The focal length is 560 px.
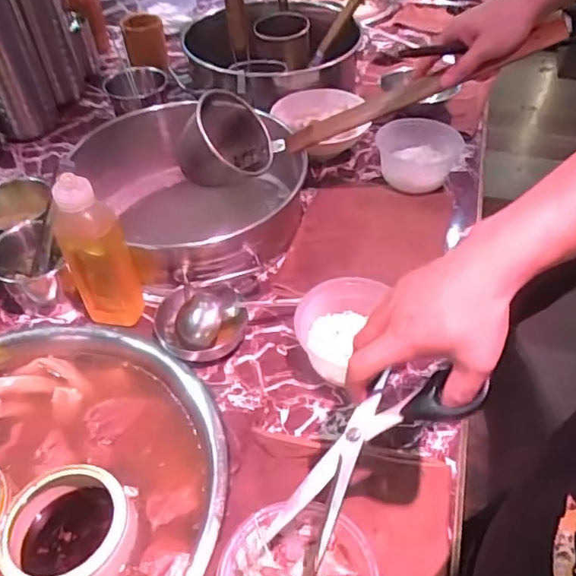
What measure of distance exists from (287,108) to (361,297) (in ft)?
1.516

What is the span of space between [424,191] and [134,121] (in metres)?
0.513

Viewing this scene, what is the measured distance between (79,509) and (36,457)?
0.298ft

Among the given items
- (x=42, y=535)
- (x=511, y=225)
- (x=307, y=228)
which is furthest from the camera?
(x=307, y=228)

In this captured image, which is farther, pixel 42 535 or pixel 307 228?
pixel 307 228

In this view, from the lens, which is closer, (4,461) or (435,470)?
(435,470)

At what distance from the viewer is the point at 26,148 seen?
1.069 m

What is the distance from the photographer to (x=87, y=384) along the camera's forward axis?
0.713m

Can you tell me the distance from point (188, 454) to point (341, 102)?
0.692 meters

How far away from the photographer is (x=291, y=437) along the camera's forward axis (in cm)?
62.2

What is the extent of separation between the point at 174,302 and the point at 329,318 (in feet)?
0.687

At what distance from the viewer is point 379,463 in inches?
23.22

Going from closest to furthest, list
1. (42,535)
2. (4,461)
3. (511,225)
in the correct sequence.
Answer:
(511,225) → (42,535) → (4,461)

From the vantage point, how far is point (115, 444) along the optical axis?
656 millimetres

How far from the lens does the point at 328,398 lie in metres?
0.660

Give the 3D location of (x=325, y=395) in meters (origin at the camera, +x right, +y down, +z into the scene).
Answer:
(0.045, 0.128, 0.663)

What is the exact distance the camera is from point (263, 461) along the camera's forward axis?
59.9 centimetres

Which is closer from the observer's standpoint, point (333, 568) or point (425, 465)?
point (333, 568)

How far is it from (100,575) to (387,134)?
0.771 metres

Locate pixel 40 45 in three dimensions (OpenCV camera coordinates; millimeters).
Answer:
(-479, -470, 1088)

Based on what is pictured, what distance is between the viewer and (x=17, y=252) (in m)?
0.773

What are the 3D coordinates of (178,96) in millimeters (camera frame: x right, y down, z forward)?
(-228, -398, 1162)

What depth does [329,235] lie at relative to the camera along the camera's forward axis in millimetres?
844
